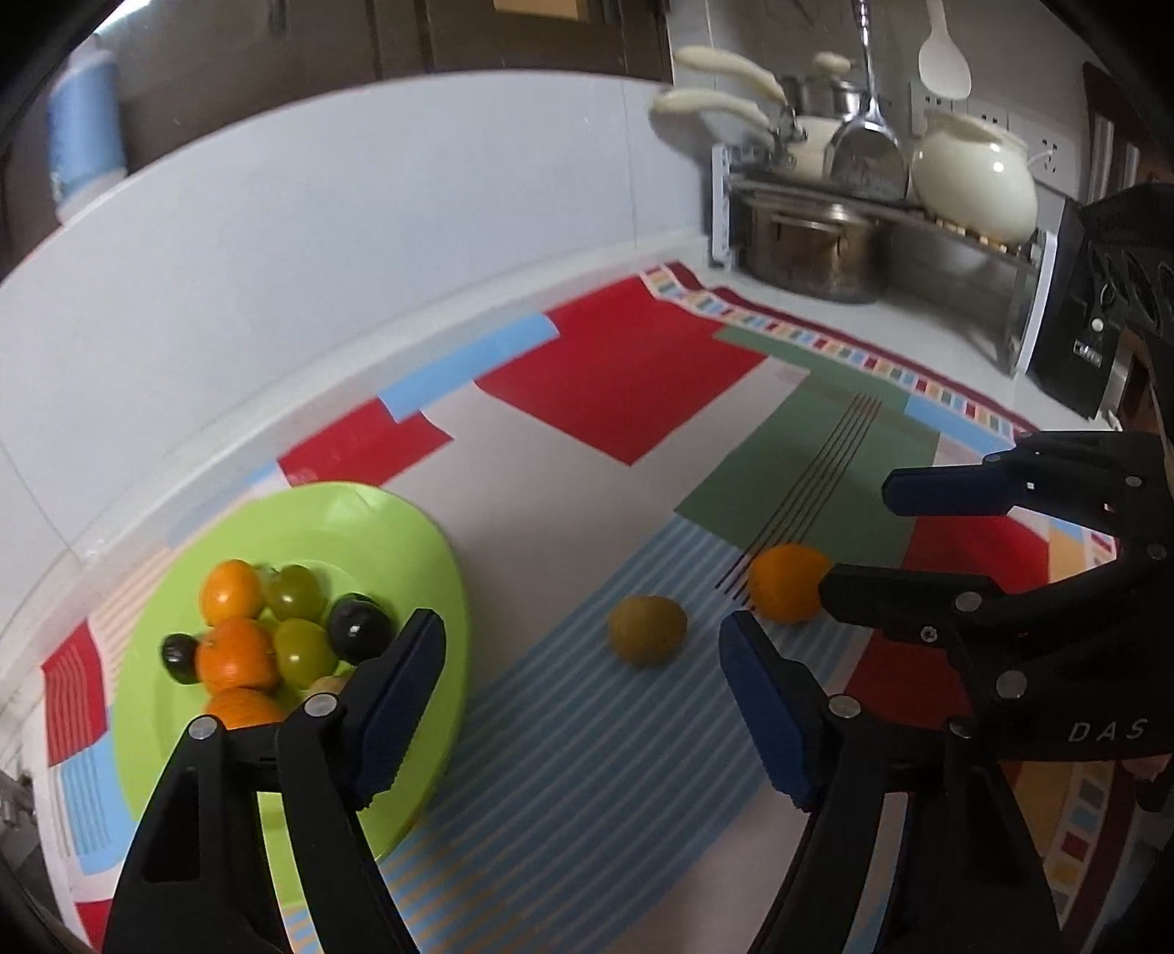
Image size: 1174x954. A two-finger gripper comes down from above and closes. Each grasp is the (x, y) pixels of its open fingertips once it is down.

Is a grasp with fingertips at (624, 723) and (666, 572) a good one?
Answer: Yes

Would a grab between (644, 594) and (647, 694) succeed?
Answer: Yes

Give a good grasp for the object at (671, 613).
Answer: [[643, 714], [645, 579]]

